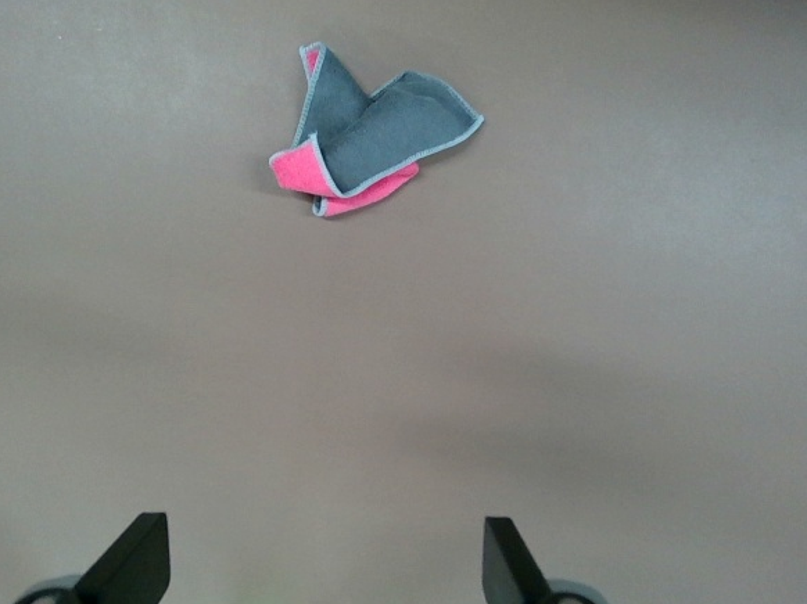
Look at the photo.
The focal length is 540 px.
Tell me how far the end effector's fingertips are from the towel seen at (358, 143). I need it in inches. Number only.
15.4
